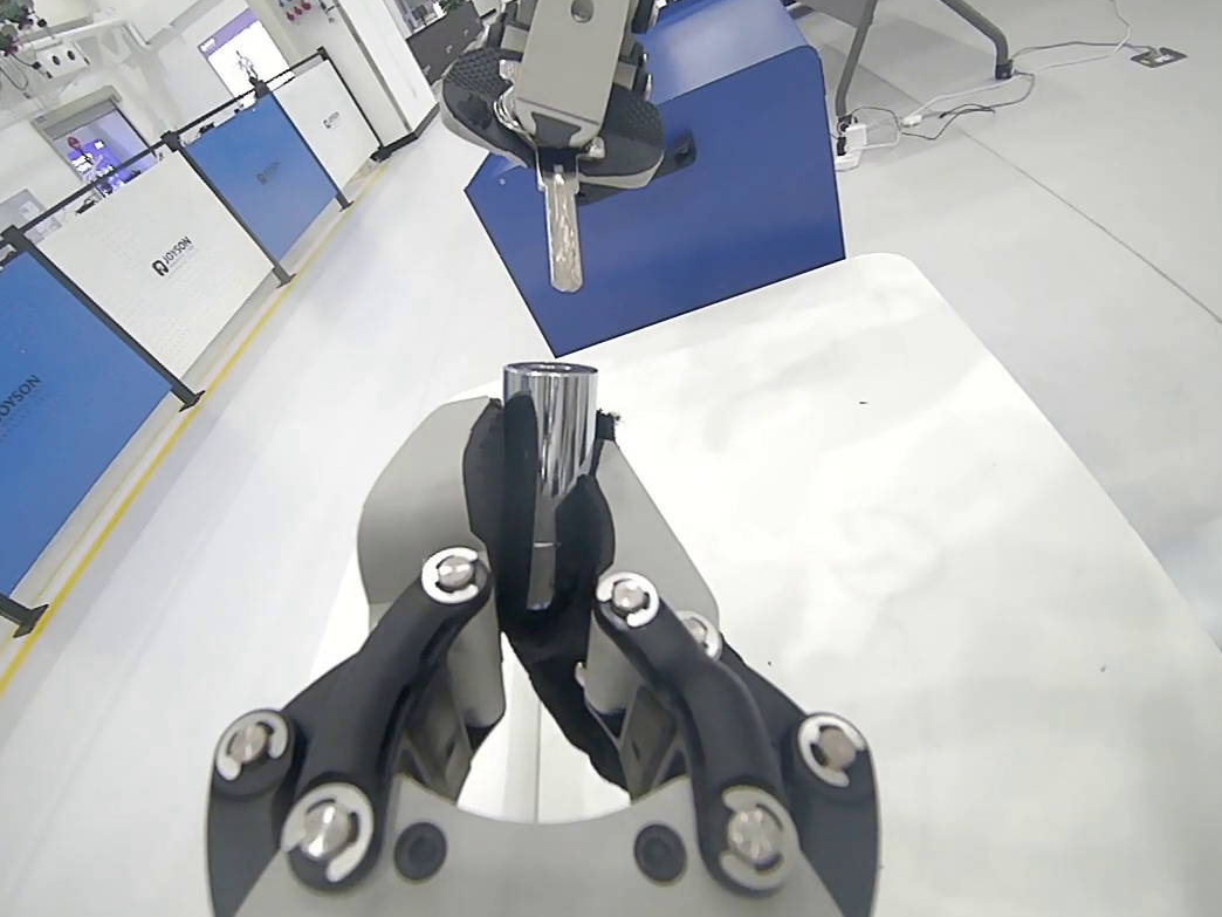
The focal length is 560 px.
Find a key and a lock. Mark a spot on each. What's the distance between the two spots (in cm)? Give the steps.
Key: pixel (558, 233), depth: about 12.9 cm
Lock: pixel (553, 438), depth: about 10.9 cm
Difference in the image plane: about 4.8 cm
Depth difference = 12.9 - 10.9 = 2.0 cm
Distance = sqrt(difference in the image plane^2 + depth difference^2) = sqrt(4.8^2 + 2.0^2) = 5.2 cm
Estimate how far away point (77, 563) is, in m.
2.482
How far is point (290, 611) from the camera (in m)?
1.591
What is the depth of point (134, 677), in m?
1.709
